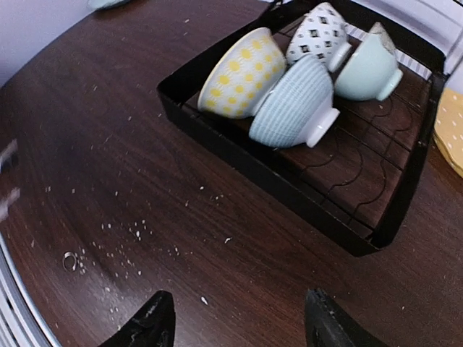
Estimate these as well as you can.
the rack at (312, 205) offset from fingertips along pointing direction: 0.105 m.
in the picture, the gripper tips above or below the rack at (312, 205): Below.
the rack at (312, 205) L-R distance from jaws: Right: 0.063 m.
